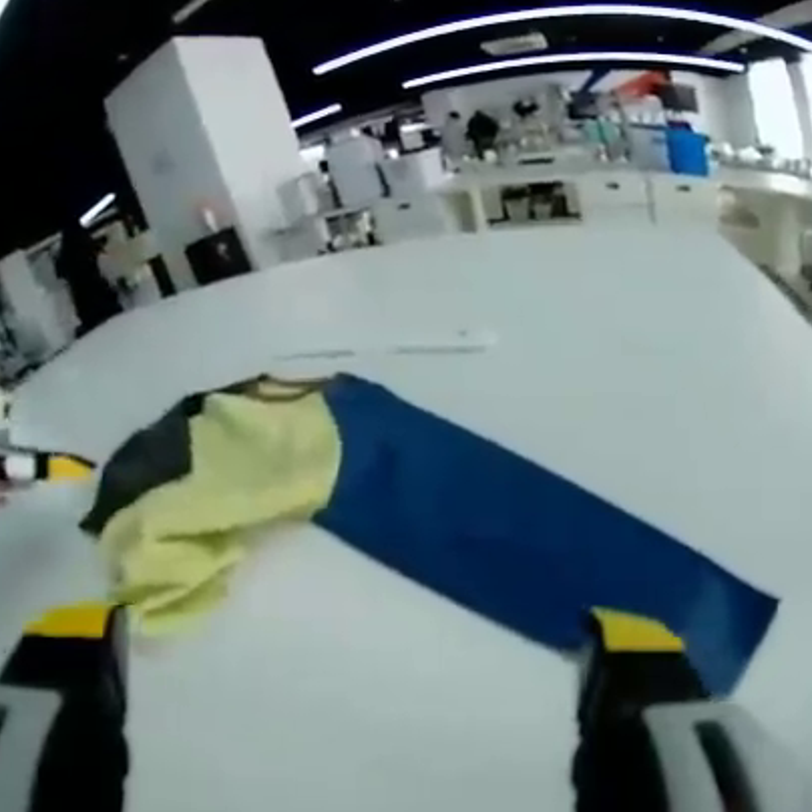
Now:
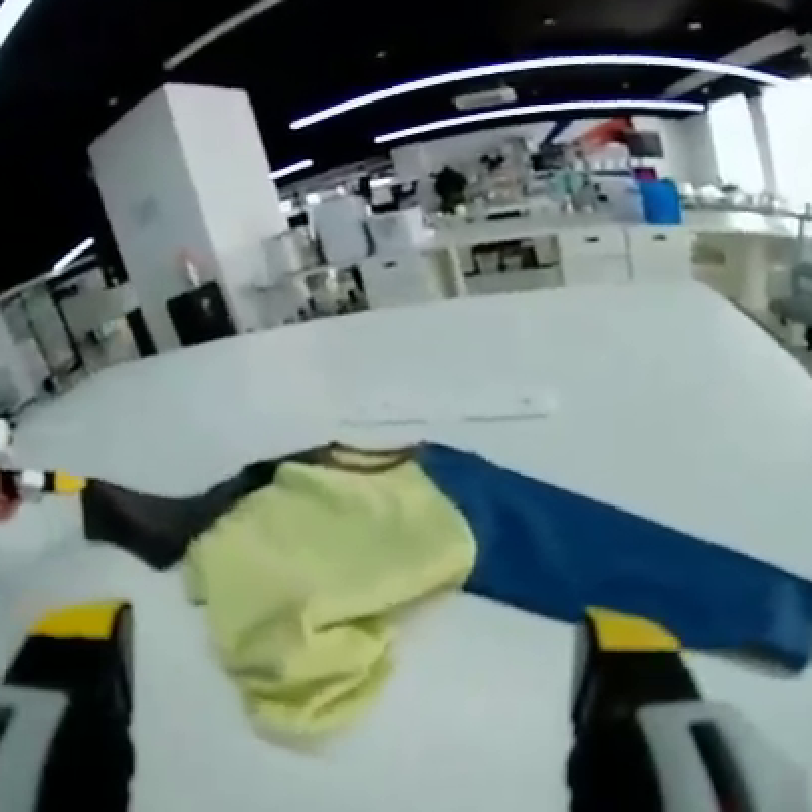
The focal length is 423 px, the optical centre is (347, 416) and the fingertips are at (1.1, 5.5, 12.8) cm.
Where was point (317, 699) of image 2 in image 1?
[149, 603]
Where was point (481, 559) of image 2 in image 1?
[340, 491]
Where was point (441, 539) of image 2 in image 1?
[310, 468]
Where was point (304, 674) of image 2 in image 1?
[140, 578]
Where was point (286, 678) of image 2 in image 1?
[126, 580]
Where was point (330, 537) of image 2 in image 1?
[222, 462]
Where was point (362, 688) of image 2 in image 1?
[189, 601]
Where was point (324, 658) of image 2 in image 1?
[160, 566]
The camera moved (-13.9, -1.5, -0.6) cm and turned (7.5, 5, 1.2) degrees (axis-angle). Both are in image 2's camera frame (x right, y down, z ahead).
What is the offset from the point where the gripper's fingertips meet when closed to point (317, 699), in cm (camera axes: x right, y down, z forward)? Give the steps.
In image 1: (149, 603)
Lens distortion: too large to triangulate
Depth by eye ≈ 23.0 cm
Right of the camera ≈ -1.9 cm
Down from the camera ≈ 18.4 cm
Offset = (right, down, depth) − fingertips = (-1.9, 18.4, 23.0) − (1.1, 5.5, 12.8) = (-3.0, 12.9, 10.2) cm
Between the fingers? no
